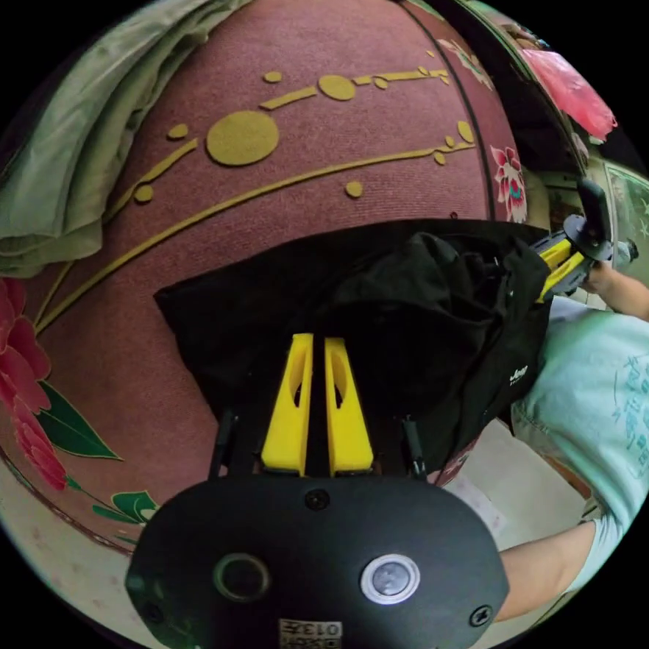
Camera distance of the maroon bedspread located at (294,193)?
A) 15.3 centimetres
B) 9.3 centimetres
A)
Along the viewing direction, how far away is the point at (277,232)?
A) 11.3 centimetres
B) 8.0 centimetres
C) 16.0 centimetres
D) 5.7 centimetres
C)
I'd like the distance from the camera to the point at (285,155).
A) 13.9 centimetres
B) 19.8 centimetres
A)
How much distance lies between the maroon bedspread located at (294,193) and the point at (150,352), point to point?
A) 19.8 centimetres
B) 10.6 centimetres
A)
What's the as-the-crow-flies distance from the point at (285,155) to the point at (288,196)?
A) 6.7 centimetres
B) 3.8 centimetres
B)
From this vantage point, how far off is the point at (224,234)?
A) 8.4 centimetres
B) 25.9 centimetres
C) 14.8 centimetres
C)
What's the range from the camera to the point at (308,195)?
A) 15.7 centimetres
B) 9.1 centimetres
A)
